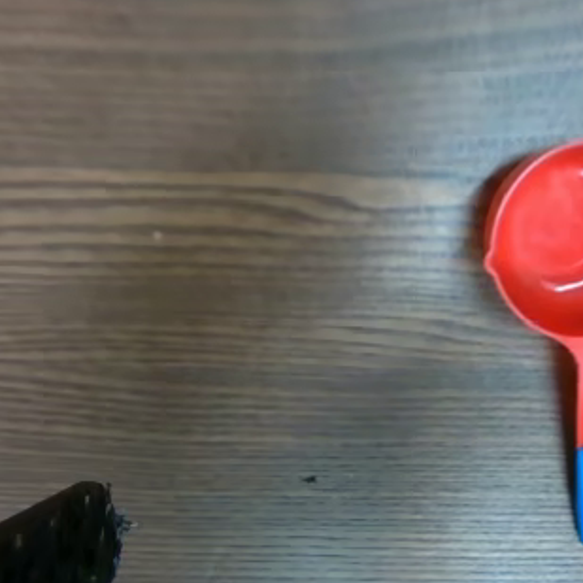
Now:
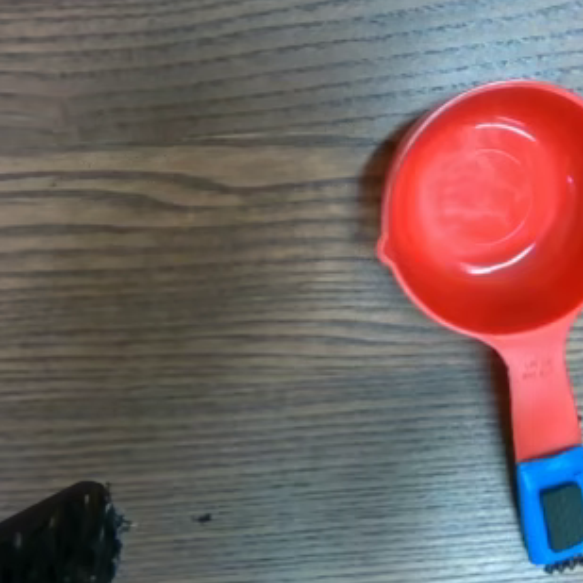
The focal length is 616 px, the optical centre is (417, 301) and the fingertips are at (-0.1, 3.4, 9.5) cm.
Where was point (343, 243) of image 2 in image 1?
[447, 258]
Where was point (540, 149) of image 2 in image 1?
out of view
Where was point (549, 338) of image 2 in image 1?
out of view
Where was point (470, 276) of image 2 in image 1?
[549, 290]
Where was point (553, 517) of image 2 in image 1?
out of view
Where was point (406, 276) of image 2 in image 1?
[504, 284]
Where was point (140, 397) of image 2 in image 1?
[271, 371]
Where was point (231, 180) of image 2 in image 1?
[362, 201]
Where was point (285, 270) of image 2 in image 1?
[398, 276]
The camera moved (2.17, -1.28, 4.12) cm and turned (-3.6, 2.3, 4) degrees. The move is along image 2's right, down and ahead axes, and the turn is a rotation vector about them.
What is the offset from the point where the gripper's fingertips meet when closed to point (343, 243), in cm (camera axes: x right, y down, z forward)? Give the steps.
Same point in image 1: (447, 258)
Lens distortion: small
Without the rotation = (447, 258) rotated by (3.6, -2.3, -4) degrees = (418, 218)
Disparity in x = 418 - 343 = 75 px
Pixels from centre = 418 - 417 = 1 px
Depth = (focal length × move right - pixels from centre × move ahead) / disparity = (616 × 2.17 - 1 × 4.12) / 75 = (1336.72 - 4.12) / 75 = 1332.6 / 75 = 17.8 cm
Right of the camera = (x - centre x) × depth / focal length = (343 - 417) × 17.8 / 616 = -2.1 cm
Down from the camera = (y - centre y) × depth / focal length = (243 - 301) × 17.8 / 616 = -1.7 cm
Offset = (right, down, depth) - fingertips = (-2.1, -1.7, 17.8) - (-0.1, 3.4, 9.5) = (-2.0, -5.1, 8.3) cm
Would closing now pinch that exact spot? no
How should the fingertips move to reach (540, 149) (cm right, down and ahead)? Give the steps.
Same point in image 1: out of view, so can't triangulate
Depth ≈ 16.8 cm
Right of the camera = (x - centre x) × depth / focal length = (540 - 417) × 16.8 / 616 = 3.4 cm
Down from the camera = (y - centre y) × depth / focal length = (149 - 301) × 16.8 / 616 = -4.1 cm
Offset = (right, down, depth) - fingertips = (3.4, -4.1, 16.8) - (-0.1, 3.4, 9.5) = (3.5, -7.5, 7.3) cm
Would closing now pinch that exact spot? no
